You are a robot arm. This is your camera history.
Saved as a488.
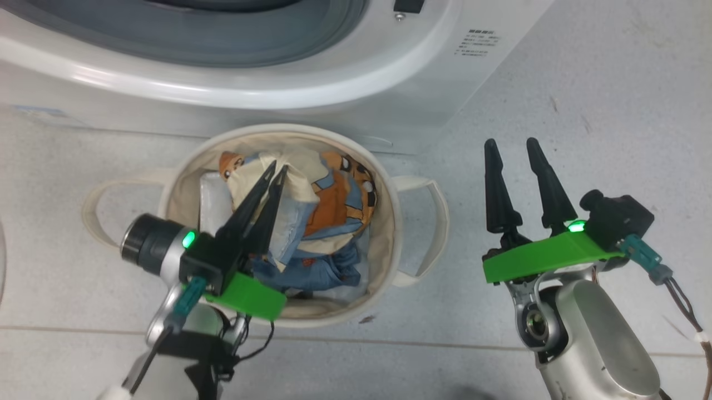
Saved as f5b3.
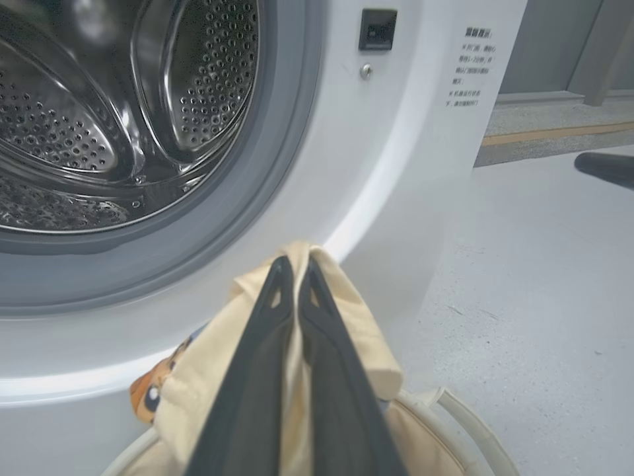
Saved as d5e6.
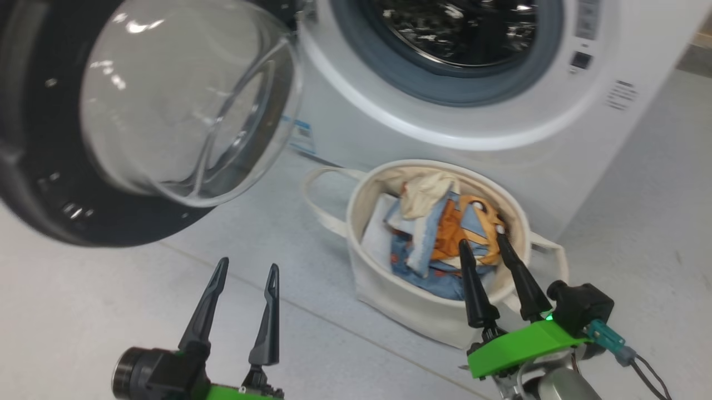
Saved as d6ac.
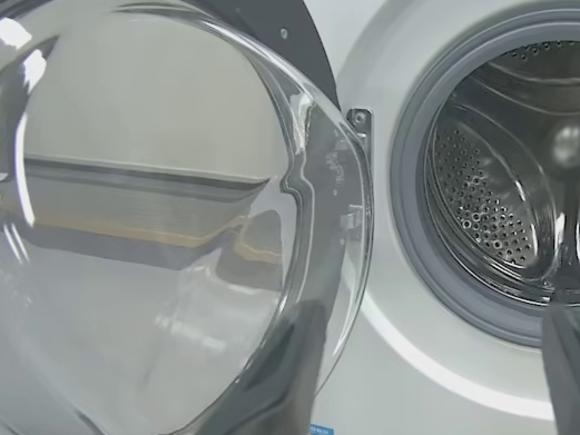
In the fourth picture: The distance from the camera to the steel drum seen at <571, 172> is 84.3 cm.
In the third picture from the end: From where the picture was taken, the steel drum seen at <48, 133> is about 50.9 cm away.
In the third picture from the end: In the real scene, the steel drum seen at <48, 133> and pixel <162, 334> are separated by 45.4 cm, point to point.
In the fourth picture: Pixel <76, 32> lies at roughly 35.5 cm from the camera.
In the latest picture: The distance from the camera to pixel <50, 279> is 34.7 cm.
